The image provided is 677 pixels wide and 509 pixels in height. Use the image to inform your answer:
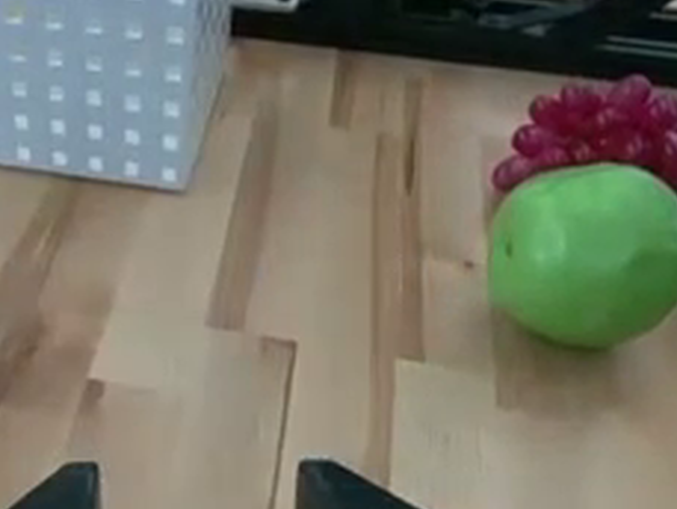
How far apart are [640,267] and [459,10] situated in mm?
307

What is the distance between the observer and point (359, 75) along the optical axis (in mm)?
636

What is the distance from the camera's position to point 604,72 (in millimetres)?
672

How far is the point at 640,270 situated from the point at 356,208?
0.154 metres

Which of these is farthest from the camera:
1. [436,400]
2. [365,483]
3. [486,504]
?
[436,400]

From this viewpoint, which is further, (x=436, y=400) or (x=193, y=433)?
(x=436, y=400)

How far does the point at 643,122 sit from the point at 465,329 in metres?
0.157

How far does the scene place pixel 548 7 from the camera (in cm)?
68.5

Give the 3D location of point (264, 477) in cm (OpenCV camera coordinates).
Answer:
(-3.0, 8.9, 38.0)

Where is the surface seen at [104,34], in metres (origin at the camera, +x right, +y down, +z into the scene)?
(-0.113, -0.106, 0.457)

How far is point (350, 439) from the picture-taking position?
403 millimetres

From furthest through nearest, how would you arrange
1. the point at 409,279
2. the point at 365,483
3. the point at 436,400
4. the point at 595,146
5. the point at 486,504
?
the point at 595,146 → the point at 409,279 → the point at 436,400 → the point at 486,504 → the point at 365,483

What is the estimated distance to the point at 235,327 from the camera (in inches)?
17.47

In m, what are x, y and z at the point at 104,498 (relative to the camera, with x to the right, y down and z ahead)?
(-0.090, 0.095, 0.358)

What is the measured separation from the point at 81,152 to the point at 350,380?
0.191 metres

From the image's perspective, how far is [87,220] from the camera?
1.594 ft

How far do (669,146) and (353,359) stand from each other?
0.214 m

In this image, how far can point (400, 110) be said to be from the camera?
0.610m

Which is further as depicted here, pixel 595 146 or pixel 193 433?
pixel 595 146

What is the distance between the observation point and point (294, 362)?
1.421 feet

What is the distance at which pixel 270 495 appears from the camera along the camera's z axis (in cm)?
37.4

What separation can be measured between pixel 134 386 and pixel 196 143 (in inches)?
6.59

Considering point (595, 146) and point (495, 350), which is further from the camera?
point (595, 146)
